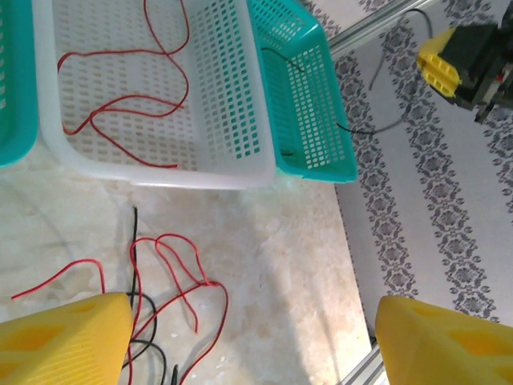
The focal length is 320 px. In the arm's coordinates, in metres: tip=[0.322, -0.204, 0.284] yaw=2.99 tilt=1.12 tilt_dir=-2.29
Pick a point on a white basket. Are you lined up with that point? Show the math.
White basket: pixel (218, 139)
Spot straight below the gripper: (11, 321)
Offset right in the picture: about 0.174 m
Offset up in the picture: about 0.244 m
Picture right, in the arm's axes = (cos(yaw), sin(yaw)) = (cos(2.99), sin(2.99)) = (-0.989, 0.151)
Picture up, in the arm's axes = (-sin(yaw), cos(yaw)) = (-0.151, -0.989)
Move = offset right * picture right + offset up * picture up = 0.174 * (-0.989, 0.151) + 0.244 * (-0.151, -0.989) = (-0.209, -0.215) m
New position = tip + move = (0.322, -0.204) + (-0.209, -0.215) = (0.113, -0.419) m
Distance to move = sqrt((-0.209)^2 + (-0.215)^2) = 0.300 m
Lined up (within 0.02 m)? 0.300 >= 0.02, so no
